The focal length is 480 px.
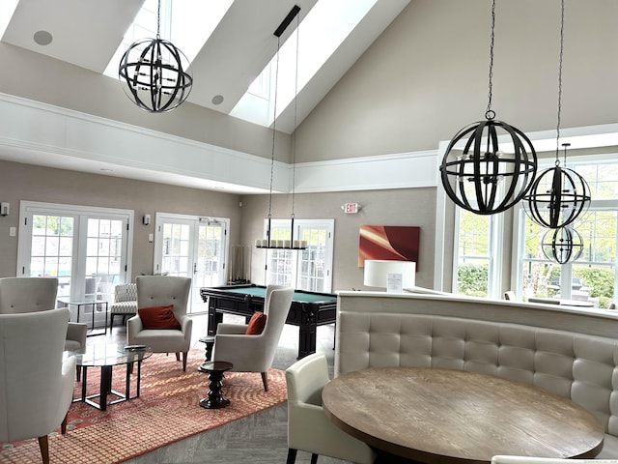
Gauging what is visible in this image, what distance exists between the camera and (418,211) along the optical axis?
7539 millimetres

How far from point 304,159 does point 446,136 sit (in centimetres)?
284

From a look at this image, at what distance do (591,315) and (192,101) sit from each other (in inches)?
246

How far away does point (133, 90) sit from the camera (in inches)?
148

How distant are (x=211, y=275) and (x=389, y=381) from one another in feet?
23.7

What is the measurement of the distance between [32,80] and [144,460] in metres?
4.66

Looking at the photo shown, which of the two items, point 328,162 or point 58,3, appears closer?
point 58,3

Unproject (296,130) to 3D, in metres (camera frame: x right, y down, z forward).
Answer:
(-0.23, -1.97, 9.23)

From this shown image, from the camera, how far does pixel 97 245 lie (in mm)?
7602

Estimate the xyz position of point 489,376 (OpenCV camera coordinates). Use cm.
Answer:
(108, 86, 285)

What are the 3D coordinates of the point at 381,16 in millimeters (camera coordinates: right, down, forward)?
(1187, -3497, 7754)

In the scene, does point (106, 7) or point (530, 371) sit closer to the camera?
point (530, 371)

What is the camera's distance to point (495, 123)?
251 centimetres

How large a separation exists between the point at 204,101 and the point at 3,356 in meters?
5.54

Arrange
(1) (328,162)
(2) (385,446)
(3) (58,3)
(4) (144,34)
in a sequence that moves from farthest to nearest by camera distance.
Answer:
(1) (328,162), (4) (144,34), (3) (58,3), (2) (385,446)

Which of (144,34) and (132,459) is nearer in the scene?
(132,459)

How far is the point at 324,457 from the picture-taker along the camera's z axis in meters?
3.33

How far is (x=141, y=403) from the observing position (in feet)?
13.8

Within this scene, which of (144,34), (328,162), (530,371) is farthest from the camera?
(328,162)

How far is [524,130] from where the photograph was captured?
6.57 m

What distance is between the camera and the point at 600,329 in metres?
2.91

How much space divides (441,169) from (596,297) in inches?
227

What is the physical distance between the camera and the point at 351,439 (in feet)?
8.37
